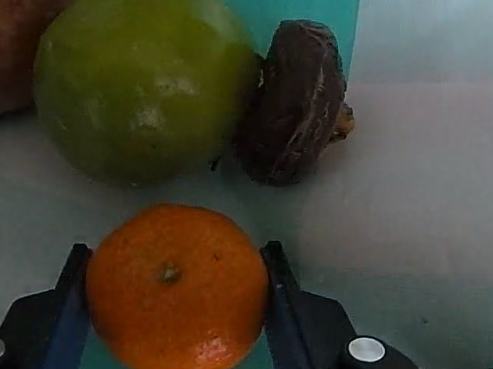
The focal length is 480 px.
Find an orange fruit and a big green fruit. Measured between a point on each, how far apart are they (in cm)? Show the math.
Orange fruit: at (175, 280), depth ≈ 9.6 cm
Big green fruit: at (145, 72), depth ≈ 10.7 cm
Gap across the image ≈ 4.4 cm
Depth gap = 10.7 - 9.6 = 1.1 cm
Total distance = √(gap across the image² + depth gap²) = √(4.4² + 1.1²) = 4.5 cm
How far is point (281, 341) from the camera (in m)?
0.091
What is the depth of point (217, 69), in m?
0.110
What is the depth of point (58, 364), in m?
0.081
